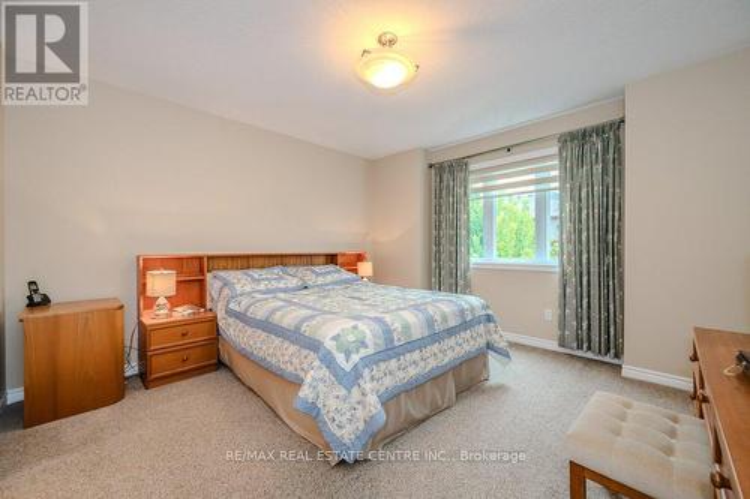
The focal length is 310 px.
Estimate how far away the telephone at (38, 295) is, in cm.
236.8
